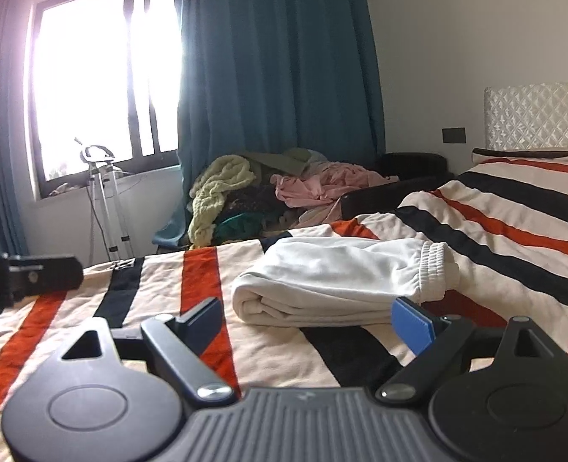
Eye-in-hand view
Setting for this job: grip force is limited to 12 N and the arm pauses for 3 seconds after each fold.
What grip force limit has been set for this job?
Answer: The grip force is limited to 12 N.
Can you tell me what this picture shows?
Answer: A bedroom seen past dark gripper fingers, with a folded white cloth on a striped bed, a heap of crumpled clothes behind it, and blue curtains beside a bright window.
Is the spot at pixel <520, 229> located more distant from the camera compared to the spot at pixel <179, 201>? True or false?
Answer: false
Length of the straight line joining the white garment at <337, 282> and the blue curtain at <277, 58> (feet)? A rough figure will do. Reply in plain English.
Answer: Approximately 6 ft.
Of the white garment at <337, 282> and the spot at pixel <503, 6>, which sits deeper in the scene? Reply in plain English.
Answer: The spot at pixel <503, 6> is further.
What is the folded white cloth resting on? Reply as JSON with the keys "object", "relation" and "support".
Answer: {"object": "folded white cloth", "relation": "on", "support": "striped bedding"}
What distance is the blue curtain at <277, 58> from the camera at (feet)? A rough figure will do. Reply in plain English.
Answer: It's 6 ft away.
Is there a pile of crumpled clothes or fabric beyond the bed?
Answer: Yes, there is.
